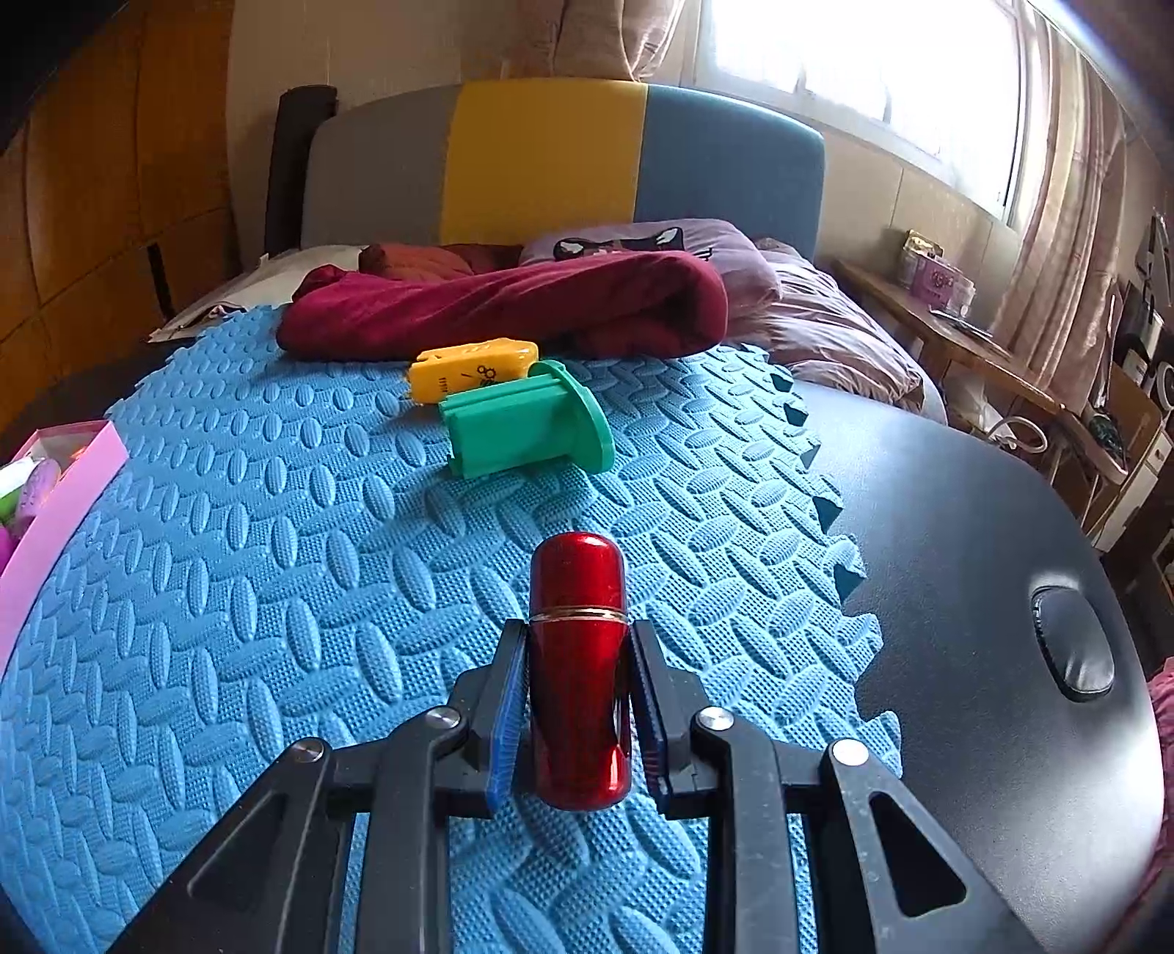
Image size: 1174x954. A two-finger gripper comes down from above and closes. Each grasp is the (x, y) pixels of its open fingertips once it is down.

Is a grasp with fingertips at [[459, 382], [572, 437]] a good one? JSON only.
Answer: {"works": false, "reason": "finger_hits_object"}

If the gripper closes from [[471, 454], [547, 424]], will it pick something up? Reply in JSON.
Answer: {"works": false, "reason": "too_narrow"}

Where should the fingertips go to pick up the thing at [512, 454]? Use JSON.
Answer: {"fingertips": [[422, 447], [622, 455]]}

